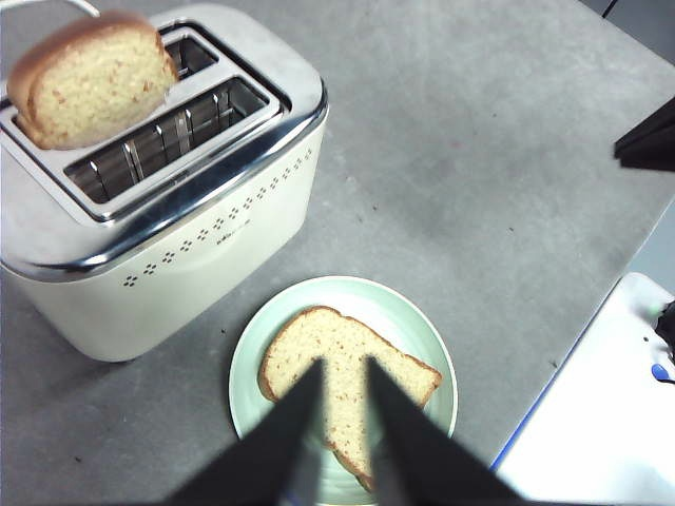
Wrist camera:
- How big is the bread located at <99, 74> along its longest side, in inches? Digits only.
= 4.0
- nearer the camera? the plate or the toaster
= toaster
- Could you work out the distance between the bread located at <99, 74> and the plate located at <364, 299>, in inches? Digits only.
= 11.8
